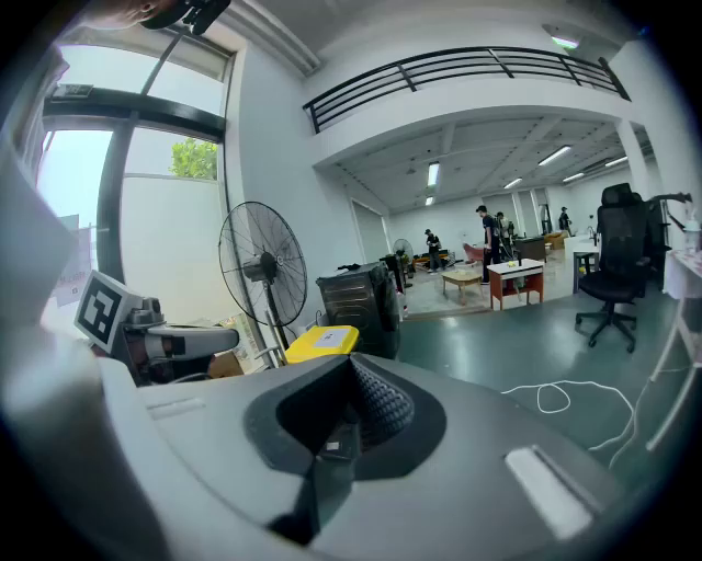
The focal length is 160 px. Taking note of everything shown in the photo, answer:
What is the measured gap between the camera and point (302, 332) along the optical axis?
132.6 centimetres

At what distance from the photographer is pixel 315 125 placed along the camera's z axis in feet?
7.01

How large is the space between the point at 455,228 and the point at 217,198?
7.01 metres

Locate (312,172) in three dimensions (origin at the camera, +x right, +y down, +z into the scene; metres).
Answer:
(-0.573, -1.452, 2.109)

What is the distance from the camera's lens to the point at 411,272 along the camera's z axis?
657.0cm

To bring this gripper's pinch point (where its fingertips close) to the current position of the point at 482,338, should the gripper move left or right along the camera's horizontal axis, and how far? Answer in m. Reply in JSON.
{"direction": "right", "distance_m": 1.198}

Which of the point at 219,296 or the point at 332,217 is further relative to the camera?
the point at 332,217

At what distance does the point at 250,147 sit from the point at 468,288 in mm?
4440

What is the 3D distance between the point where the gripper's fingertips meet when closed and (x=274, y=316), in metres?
1.10

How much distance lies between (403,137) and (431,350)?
9.590ft

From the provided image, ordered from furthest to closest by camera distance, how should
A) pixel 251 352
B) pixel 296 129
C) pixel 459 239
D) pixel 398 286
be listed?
pixel 459 239 > pixel 398 286 > pixel 296 129 > pixel 251 352

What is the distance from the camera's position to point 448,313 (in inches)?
87.43

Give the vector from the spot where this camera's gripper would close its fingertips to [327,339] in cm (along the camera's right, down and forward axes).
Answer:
(-13.4, 31.2, 79.1)

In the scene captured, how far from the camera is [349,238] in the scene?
294.0 centimetres

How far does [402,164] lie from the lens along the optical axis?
9.947 ft

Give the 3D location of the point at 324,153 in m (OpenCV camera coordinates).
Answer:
(-0.395, -1.685, 2.002)

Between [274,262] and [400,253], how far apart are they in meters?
4.25

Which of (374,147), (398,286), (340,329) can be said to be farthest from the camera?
(398,286)

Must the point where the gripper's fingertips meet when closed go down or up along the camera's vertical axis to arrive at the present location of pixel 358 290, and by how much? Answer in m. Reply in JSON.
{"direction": "down", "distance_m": 0.071}

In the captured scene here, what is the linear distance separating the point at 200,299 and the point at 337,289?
3.834 ft

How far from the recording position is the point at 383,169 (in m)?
3.16

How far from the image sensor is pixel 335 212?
2.58 m

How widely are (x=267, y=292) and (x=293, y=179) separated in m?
1.43

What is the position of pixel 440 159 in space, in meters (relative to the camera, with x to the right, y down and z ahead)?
(1.879, -2.470, 2.890)

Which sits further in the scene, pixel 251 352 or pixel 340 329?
pixel 251 352

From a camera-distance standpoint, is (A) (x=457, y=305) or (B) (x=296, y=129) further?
(A) (x=457, y=305)

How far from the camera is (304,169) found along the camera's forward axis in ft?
6.40
